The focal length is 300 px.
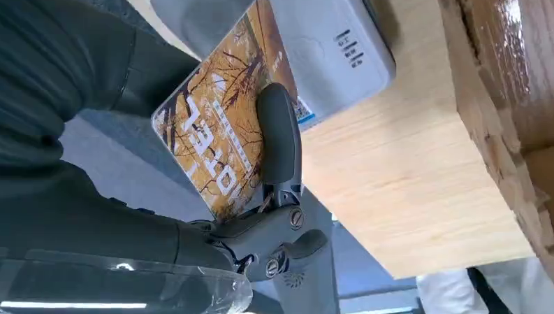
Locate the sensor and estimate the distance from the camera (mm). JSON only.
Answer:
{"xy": [313, 45], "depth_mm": 165}

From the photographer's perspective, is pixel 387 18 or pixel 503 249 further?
pixel 503 249

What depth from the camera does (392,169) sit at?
0.289 meters

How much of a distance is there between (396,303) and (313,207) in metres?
2.161

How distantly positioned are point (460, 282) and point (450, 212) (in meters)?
0.421

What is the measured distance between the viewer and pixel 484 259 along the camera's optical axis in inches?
18.18

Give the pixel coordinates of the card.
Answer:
[221, 129]

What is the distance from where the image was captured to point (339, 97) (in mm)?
188

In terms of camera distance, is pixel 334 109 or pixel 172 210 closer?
pixel 334 109

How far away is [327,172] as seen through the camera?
0.293 meters

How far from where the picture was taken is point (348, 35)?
0.528 ft

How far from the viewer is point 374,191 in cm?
31.7

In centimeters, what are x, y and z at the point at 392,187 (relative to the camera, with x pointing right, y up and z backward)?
(12.0, -3.2, -31.2)

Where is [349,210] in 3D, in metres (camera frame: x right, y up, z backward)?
(0.083, -0.061, -0.347)

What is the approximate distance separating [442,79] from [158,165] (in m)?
1.396

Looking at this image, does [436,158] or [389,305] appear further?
[389,305]

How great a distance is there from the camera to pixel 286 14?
0.506 ft

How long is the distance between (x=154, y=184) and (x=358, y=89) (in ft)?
5.015

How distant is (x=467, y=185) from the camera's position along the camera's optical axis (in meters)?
0.309
